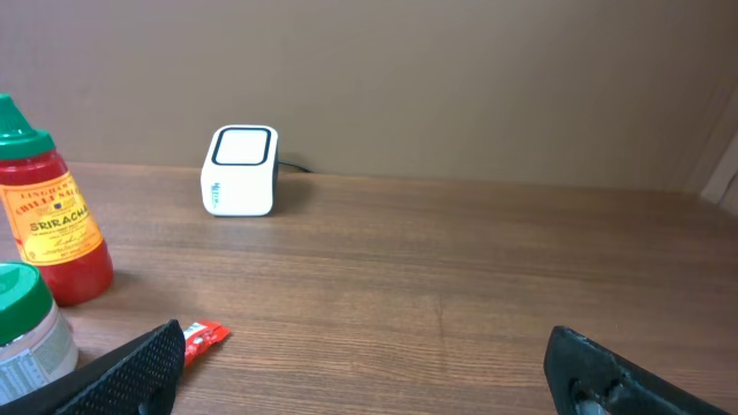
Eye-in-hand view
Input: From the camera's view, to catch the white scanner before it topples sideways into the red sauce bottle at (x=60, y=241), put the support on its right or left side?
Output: left
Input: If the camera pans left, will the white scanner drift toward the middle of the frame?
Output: yes
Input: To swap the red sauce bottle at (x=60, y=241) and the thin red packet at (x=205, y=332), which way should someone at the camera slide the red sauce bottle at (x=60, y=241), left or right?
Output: right
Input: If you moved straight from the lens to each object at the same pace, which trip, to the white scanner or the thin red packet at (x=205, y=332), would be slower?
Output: the white scanner
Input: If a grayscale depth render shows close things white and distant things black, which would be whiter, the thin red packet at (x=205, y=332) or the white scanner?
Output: the thin red packet
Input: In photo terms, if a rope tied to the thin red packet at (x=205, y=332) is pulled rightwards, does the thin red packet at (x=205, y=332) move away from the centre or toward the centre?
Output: toward the centre
